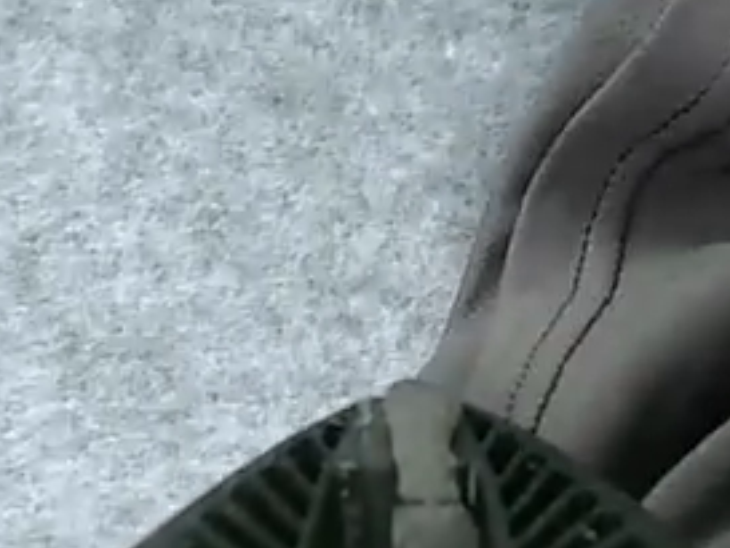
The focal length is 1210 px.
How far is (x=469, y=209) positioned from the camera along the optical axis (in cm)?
19.3

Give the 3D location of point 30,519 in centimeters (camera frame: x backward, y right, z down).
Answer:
(-22.6, -5.8, 4.2)

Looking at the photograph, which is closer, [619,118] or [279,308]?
[619,118]

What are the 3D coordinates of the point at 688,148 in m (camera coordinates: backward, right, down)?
(-0.171, 0.047, -0.018)

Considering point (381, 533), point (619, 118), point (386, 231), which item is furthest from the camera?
point (386, 231)

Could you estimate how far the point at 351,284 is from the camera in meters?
0.20

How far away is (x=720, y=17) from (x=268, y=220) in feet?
0.25

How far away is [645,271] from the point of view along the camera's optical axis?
0.586 ft

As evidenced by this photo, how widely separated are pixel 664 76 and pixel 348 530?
0.277 feet

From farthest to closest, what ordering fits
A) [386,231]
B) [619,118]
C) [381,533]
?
[386,231], [619,118], [381,533]

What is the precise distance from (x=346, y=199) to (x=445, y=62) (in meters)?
0.03

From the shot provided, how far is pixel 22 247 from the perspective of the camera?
198mm

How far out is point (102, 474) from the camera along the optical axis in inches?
8.71

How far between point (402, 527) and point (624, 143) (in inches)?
3.00

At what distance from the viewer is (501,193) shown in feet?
0.60

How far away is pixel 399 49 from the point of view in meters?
0.18

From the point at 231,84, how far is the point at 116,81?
17 millimetres

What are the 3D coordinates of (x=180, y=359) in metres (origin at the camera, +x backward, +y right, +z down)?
(-0.209, -0.030, 0.014)

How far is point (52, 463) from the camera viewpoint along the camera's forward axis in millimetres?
220

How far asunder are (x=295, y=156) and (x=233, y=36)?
0.02 m

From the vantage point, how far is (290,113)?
0.610 ft
